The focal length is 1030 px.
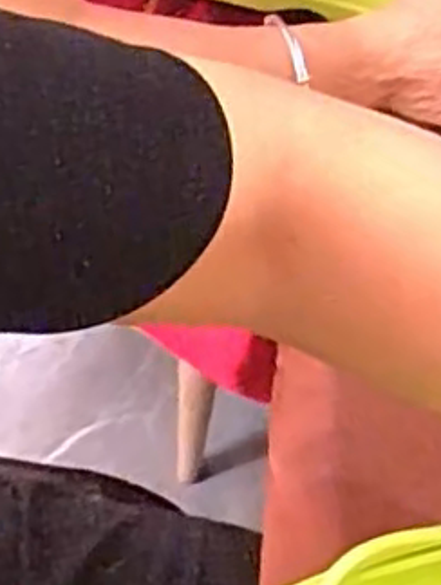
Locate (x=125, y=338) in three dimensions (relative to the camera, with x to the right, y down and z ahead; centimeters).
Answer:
(-10.7, 5.0, 117.7)

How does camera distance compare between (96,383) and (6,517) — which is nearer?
(6,517)

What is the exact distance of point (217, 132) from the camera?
0.966ft

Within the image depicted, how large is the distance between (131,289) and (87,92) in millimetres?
63

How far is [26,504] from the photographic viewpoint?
0.515 metres

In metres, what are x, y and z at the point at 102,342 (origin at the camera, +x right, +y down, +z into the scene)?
(-0.133, 0.054, 1.174)

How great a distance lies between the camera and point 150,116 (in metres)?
0.285

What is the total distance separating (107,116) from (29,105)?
0.023 metres

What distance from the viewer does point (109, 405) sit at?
45.71 inches

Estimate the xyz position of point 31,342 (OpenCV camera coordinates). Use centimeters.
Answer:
(-21.2, 5.4, 117.3)

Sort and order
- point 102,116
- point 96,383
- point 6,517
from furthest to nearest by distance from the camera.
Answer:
point 96,383
point 6,517
point 102,116

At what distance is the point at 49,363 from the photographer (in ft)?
3.852

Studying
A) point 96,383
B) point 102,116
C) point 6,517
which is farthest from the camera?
point 96,383

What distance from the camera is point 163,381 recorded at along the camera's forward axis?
1.168 metres

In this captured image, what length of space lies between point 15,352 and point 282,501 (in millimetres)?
755

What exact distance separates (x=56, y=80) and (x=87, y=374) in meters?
0.921

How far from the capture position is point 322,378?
0.470 meters

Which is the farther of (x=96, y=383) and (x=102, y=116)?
(x=96, y=383)

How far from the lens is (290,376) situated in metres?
0.491

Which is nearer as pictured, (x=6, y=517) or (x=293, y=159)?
(x=293, y=159)

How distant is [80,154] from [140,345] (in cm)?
89.6

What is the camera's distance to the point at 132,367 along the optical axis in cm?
117.2

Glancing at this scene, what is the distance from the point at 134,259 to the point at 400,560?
155mm
